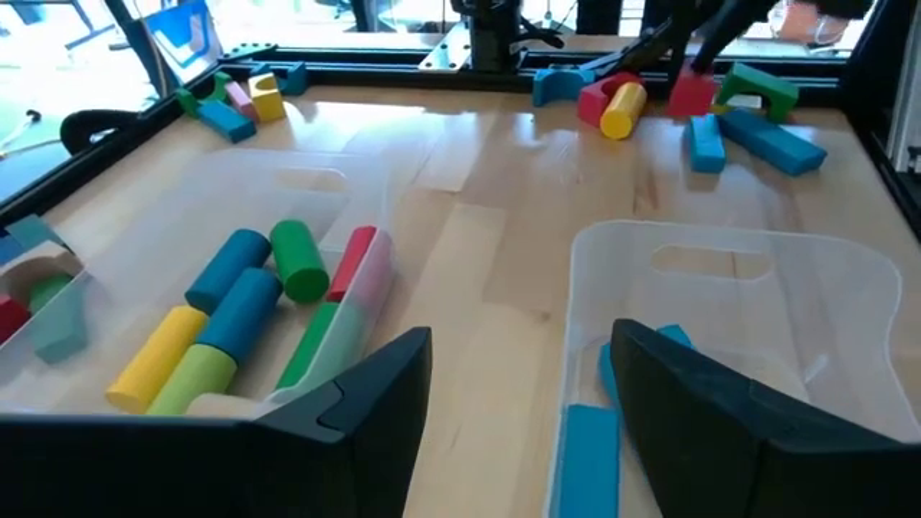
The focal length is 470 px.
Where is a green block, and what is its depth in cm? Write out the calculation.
Pixel: (746, 79)
Endpoints: (724, 81), (792, 108)
Size in pixels = √((792 - 724)² + (108 - 81)²) = 73 px
Actual size ≈ 6.4 cm
Depth = focal length × actual size / size in pixels = 470 × 6.4 / 73 = 41.2 cm
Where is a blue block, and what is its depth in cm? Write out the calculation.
Pixel: (792, 153)
Endpoints: (719, 116), (817, 168)
Size in pixels = √((817 - 719)² + (168 - 116)²) = 111 px
Actual size ≈ 9.2 cm
Depth = focal length × actual size / size in pixels = 470 × 9.2 / 111 = 39.0 cm
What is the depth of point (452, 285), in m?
0.324
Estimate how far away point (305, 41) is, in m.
0.676
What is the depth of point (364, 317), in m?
0.281
